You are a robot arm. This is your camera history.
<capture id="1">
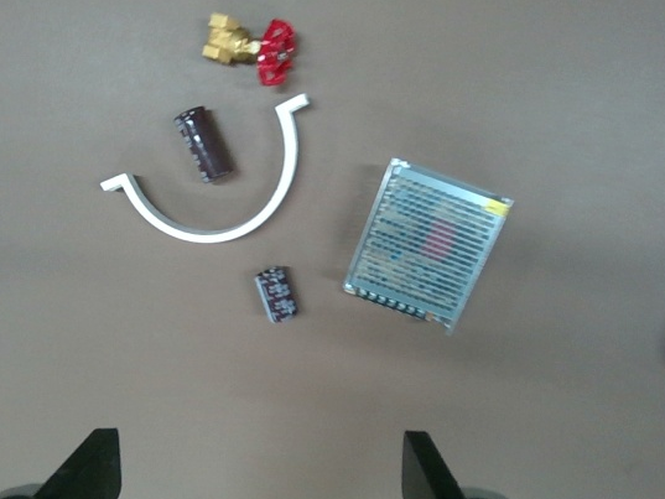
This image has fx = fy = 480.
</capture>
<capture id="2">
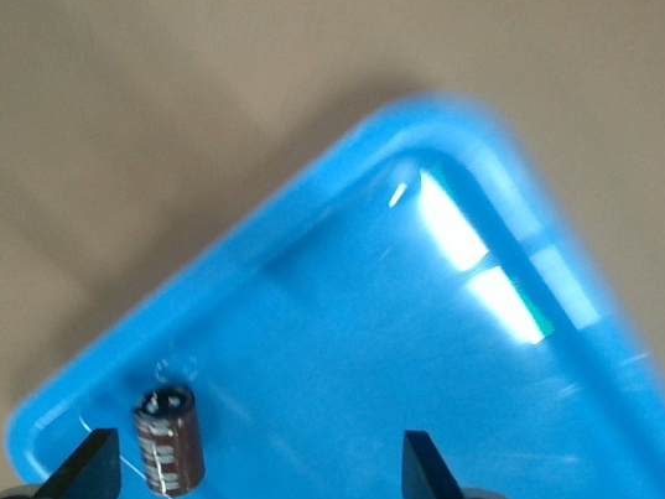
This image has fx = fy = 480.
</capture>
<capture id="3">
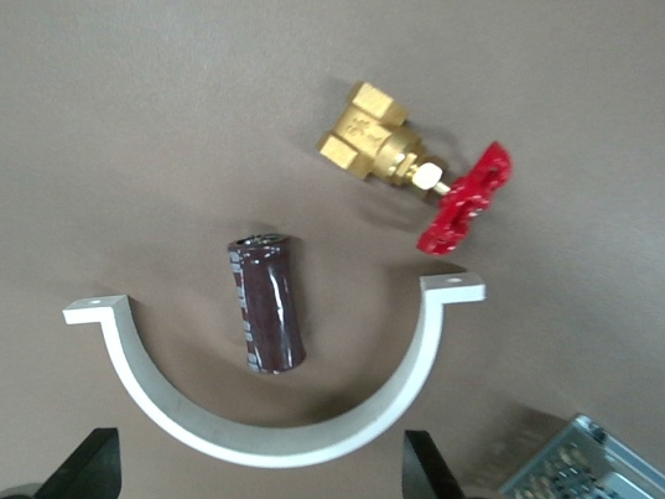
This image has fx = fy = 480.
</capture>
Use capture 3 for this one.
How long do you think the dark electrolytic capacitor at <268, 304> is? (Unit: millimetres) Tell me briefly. I'd guess 65mm.
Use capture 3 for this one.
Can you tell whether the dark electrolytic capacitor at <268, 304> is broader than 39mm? No
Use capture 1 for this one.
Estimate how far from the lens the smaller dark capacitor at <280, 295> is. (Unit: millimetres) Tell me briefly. Approximately 443mm.
